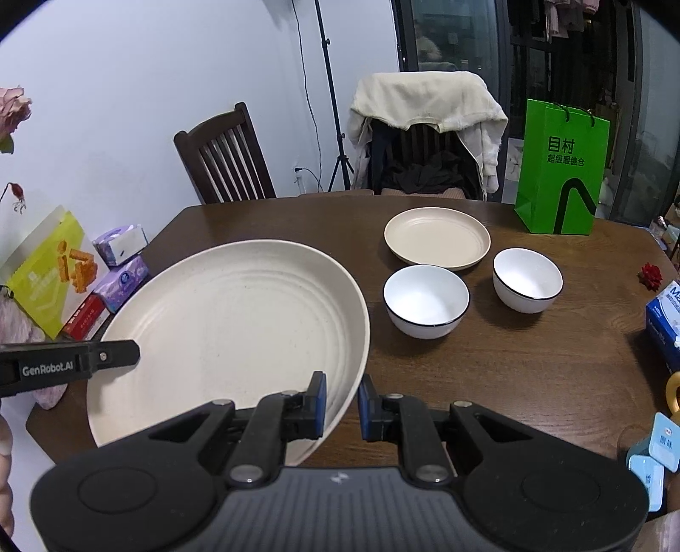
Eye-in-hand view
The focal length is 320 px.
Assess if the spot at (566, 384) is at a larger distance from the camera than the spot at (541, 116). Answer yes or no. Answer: No.
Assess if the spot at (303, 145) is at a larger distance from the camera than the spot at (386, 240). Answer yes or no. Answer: Yes.
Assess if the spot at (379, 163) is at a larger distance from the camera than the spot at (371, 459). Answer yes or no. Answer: Yes.
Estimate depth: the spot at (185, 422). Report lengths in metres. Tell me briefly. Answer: Roughly 0.075 m.
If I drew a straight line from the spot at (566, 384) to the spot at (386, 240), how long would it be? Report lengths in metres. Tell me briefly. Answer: Roughly 0.383 m.
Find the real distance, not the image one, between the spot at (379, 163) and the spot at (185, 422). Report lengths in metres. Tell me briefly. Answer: roughly 1.426 m
